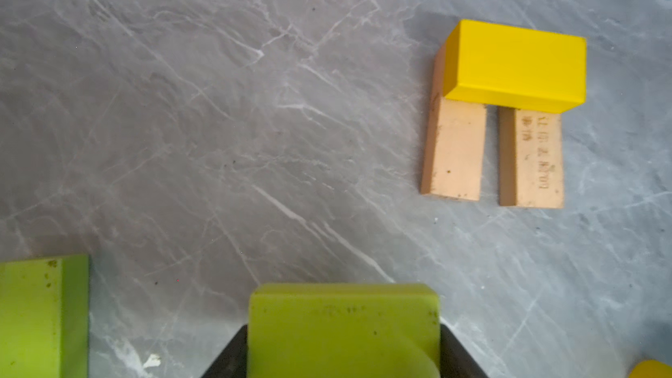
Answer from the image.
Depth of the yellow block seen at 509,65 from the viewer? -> roughly 4.8 in
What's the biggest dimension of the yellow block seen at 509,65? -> roughly 2.5 in
